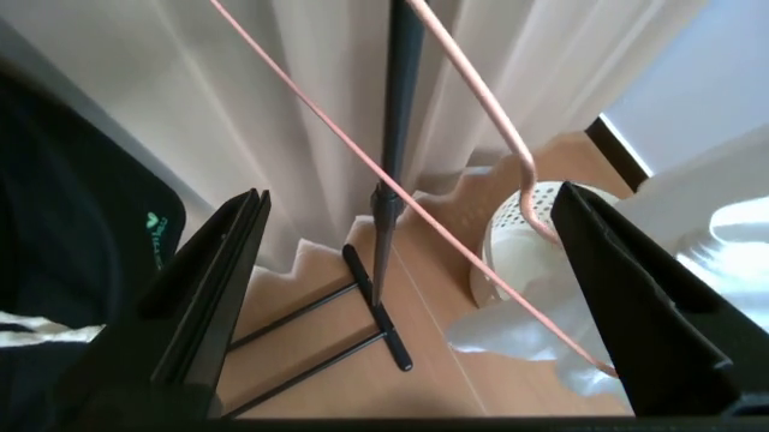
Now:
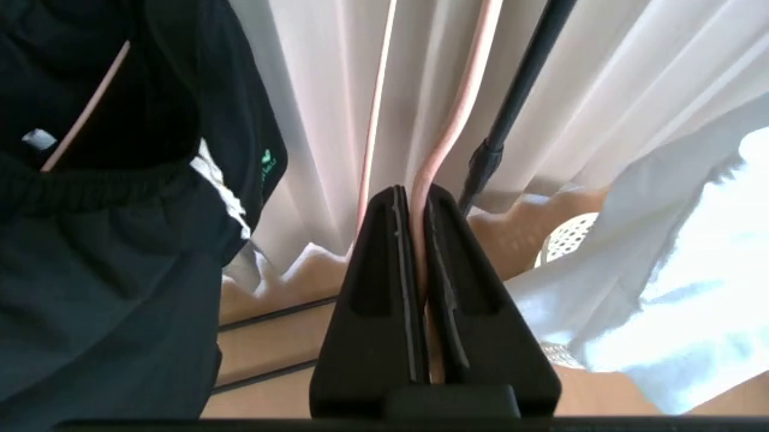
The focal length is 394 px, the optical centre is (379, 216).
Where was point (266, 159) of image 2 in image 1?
[152, 222]
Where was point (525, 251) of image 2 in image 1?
[475, 226]
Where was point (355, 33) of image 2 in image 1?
[214, 66]
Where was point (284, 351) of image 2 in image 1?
[248, 382]
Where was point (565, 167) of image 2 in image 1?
[500, 137]
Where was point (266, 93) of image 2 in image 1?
[125, 154]
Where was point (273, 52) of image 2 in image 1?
[110, 115]
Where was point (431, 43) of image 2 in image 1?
[310, 61]
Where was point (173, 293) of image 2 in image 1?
out of view
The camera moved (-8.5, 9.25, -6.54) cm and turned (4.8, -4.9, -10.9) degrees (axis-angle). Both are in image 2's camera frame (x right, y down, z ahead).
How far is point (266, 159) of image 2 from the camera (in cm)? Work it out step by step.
Same point in image 1: (152, 222)
Lens distortion: small
With the camera's turn undone = (152, 222) rotated by (-4.8, 4.9, 10.9) degrees = (194, 216)
Disparity in x = 194 - 266 = -72 px
Pixels from centre = 194 - 379 = -185 px
Depth = (focal length × move right - pixels from centre × move ahead) / disparity = (394 × (-8.5) - (-185) × (-6.54)) / (-72) = (-3349 - 1209.9) / (-72) = -4558.9 / (-72) = 63.3 cm
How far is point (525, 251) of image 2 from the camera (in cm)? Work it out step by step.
Same point in image 1: (475, 226)
Lens distortion: small
With the camera's turn undone = (475, 226) rotated by (-4.8, 4.9, 10.9) degrees = (505, 282)
Disparity in y = 282 - 251 = 31 px
Pixels from centre = 282 - 216 = 66 px
Depth = (focal length × move down - pixels from centre × move ahead) / disparity = (394 × 9.25 - 66 × (-6.54)) / 31 = (3644.5 - (-431.64)) / 31 = 4076.14 / 31 = 131.5 cm
